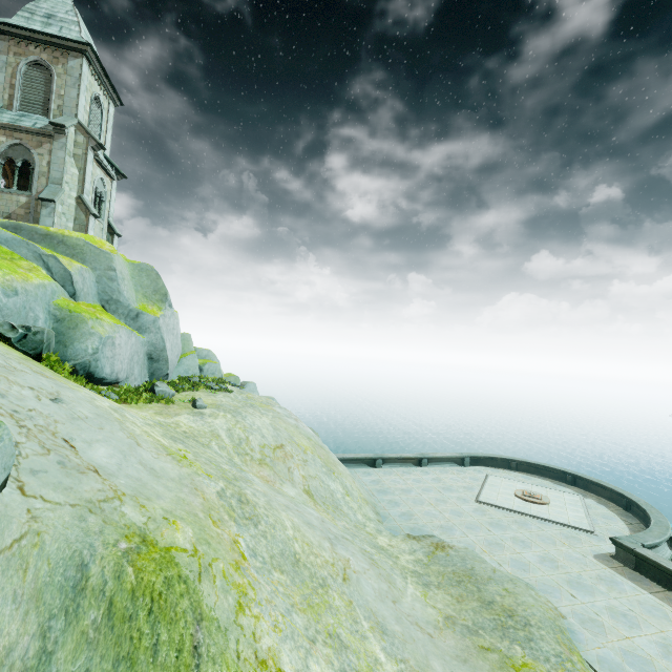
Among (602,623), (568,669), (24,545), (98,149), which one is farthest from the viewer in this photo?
(98,149)

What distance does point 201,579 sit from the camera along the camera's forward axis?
17.7 feet

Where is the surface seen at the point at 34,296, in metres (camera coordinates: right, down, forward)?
(-10.82, -1.41, 12.04)

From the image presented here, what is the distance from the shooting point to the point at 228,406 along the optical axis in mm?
16266

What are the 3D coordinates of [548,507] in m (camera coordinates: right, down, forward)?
(12.46, 10.06, 19.69)

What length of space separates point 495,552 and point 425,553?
3.53 m

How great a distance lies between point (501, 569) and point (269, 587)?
11.5 metres

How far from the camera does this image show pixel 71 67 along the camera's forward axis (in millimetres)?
22188

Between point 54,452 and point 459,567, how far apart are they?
1384 cm

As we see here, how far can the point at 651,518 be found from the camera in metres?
17.5

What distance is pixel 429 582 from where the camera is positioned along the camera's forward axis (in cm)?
1186

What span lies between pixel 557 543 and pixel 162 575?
60.1 feet

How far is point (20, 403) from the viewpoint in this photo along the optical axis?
6.15 metres

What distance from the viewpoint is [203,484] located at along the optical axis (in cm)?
796

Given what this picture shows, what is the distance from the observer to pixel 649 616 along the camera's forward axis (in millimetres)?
11625

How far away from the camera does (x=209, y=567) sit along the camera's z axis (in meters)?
5.69

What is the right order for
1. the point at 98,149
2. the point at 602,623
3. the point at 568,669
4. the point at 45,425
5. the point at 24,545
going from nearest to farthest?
the point at 24,545 → the point at 45,425 → the point at 568,669 → the point at 602,623 → the point at 98,149

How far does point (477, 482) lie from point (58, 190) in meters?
33.3

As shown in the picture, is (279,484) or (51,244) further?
(51,244)

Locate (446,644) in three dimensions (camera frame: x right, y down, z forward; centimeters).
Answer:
(301, 838, 914)

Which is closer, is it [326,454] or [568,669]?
[568,669]

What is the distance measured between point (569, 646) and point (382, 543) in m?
6.58

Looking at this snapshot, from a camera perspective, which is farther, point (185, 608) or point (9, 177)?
point (9, 177)
